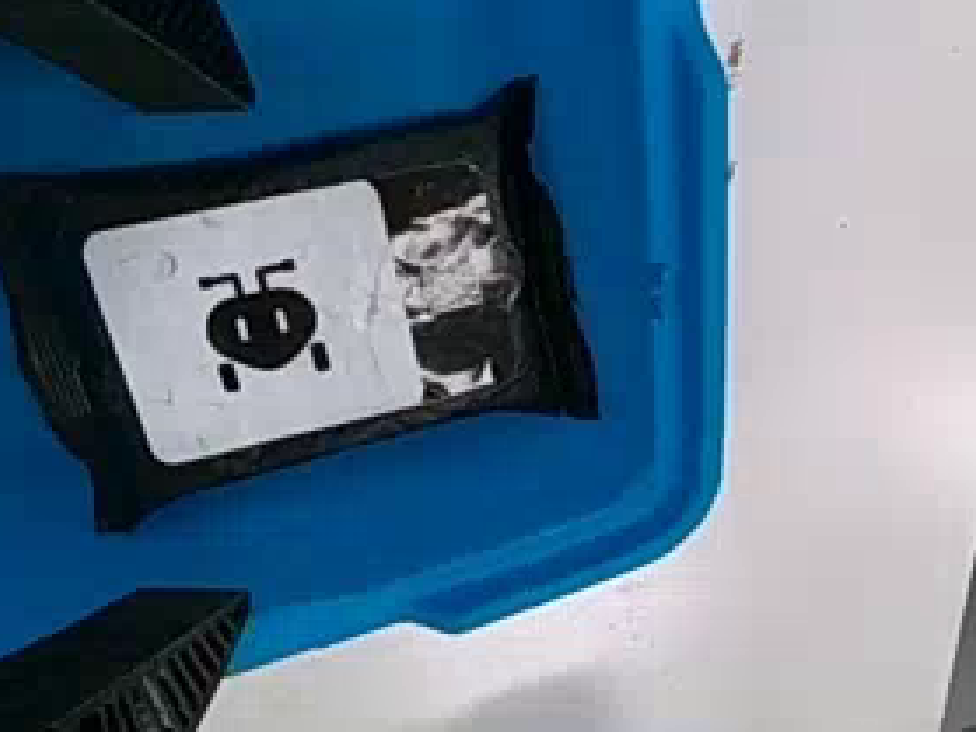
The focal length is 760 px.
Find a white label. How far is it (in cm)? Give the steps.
Pixel: (246, 292)
Edges: (118, 353), (401, 285)
Span in the image = √((401 - 118)² + (353 - 285)²) = 291 px
True span ≈ 6.9 cm
Depth = focal length · true span / span in the image = 760 · 6.9 / 291 = 18.0 cm
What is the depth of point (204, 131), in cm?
18.5
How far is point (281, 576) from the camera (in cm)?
18.3
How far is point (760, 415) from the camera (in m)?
0.292
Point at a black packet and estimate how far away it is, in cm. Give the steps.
Pixel: (292, 302)
Edges: (22, 360), (560, 248)
Span in the image = √((560 - 22)² + (360 - 248)²) = 550 px
True span ≈ 13.2 cm
Depth = focal length · true span / span in the image = 760 · 13.2 / 550 = 18.2 cm
